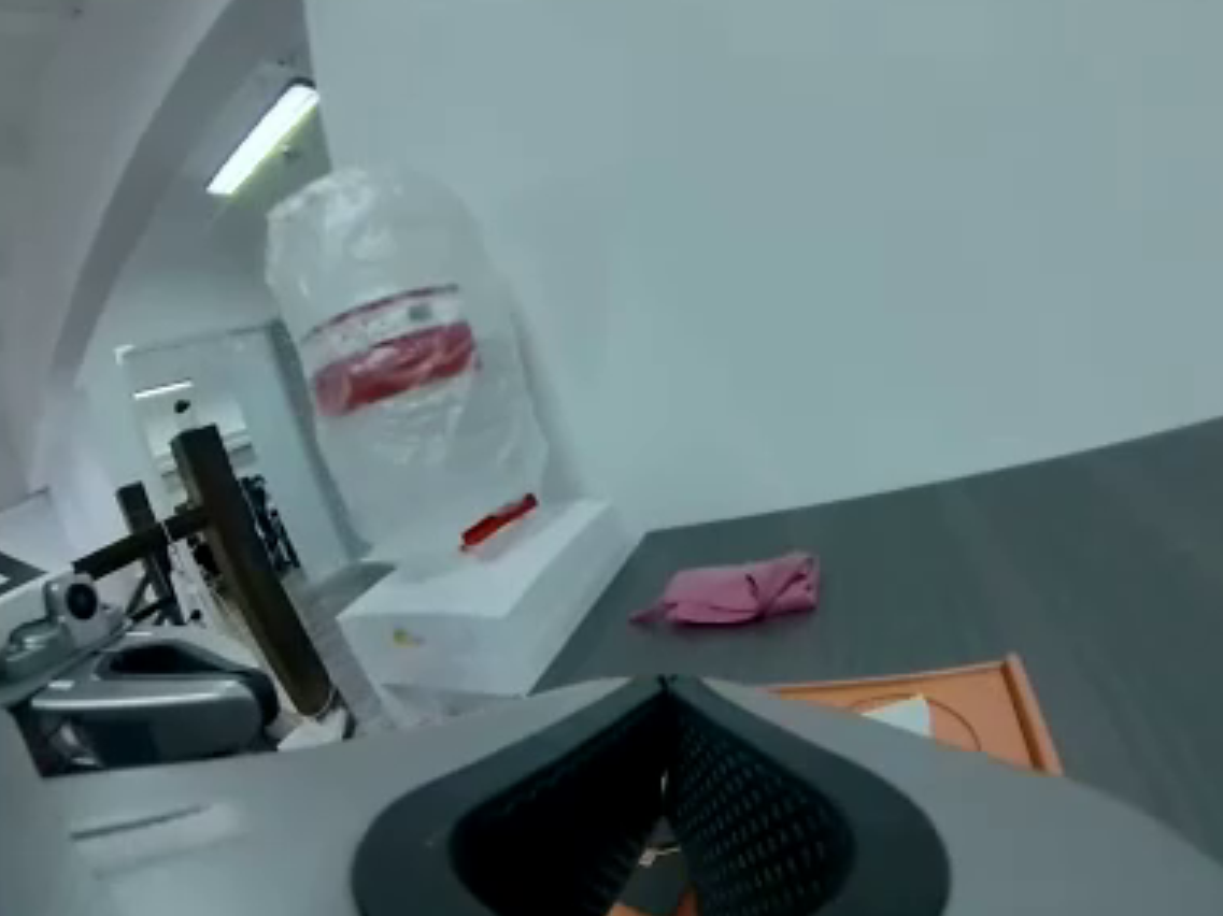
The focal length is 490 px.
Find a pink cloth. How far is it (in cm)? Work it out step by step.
Pixel: (737, 595)
Edges: (651, 607), (817, 581)
Apparent size = √((817 - 651)² + (607 - 581)²) = 168 px
Actual size ≈ 17.1 cm
Depth = focal length · actual size / apparent size = 490 · 17.1 / 168 = 49.9 cm
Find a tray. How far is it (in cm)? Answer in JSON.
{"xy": [982, 704], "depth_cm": 19.1}
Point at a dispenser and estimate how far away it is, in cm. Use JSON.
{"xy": [495, 575], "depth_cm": 49.7}
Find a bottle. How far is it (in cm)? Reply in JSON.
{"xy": [392, 388], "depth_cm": 44.2}
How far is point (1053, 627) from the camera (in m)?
0.295
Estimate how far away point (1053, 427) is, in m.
0.518
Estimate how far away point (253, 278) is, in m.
2.931
